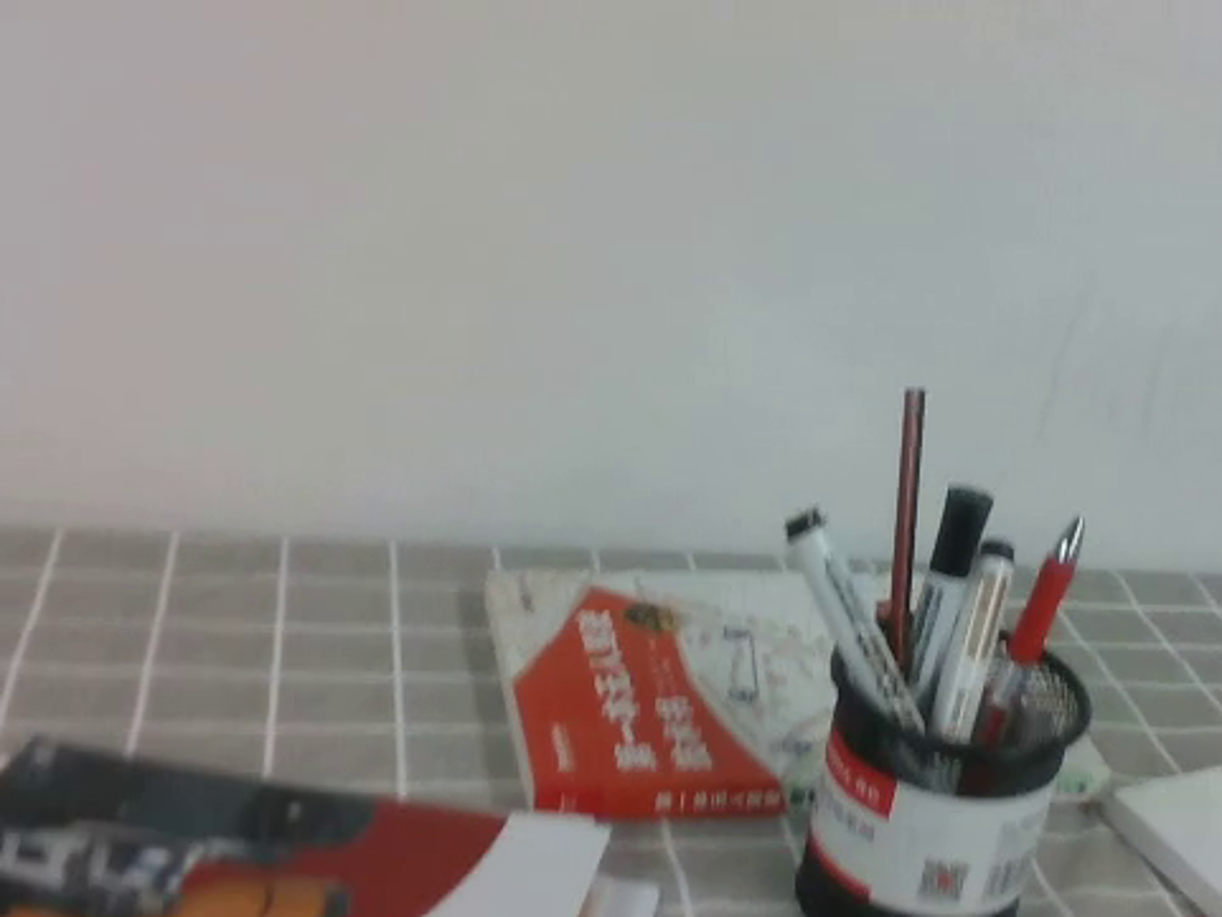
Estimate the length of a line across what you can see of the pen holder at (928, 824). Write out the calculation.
Real span ≈ 7.5 cm
Edge pixels: (819, 785), (1042, 822)
Span in pixels = √((1042 - 819)² + (822 - 785)²) = 226 px
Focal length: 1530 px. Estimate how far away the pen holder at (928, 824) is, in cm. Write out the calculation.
Distance = focal length · real span / span in pixels = 1530 · 7.5 / 226 = 50.8 cm
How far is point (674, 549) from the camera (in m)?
0.78
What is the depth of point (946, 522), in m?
0.52
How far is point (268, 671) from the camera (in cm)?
61.8
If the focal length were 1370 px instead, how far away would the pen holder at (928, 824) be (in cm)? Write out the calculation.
Distance = focal length · real span / span in pixels = 1370 · 7.5 / 226 = 45.5 cm
